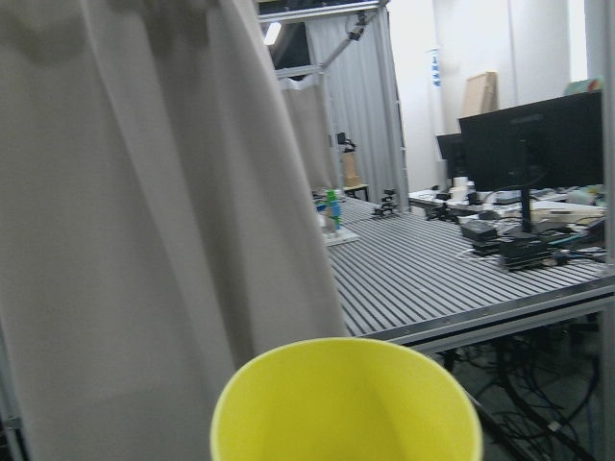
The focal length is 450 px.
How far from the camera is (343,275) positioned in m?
1.22

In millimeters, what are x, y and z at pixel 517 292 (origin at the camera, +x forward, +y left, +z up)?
(914, -430, -123)

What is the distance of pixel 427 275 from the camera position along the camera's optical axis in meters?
1.10

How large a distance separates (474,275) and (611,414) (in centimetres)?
40.5

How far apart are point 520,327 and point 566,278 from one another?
16.2 centimetres

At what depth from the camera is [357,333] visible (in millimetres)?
855

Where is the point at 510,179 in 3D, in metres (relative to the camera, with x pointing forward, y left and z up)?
(1.662, -0.757, 0.199)

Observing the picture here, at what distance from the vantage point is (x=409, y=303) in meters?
0.95

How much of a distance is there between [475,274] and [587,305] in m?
0.23

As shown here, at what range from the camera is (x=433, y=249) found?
1.31 metres

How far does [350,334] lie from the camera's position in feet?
2.77

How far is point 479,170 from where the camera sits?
1773 mm

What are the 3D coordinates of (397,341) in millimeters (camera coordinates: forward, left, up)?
(823, -166, -201)

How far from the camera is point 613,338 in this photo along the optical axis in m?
0.92

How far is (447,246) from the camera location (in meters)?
1.31
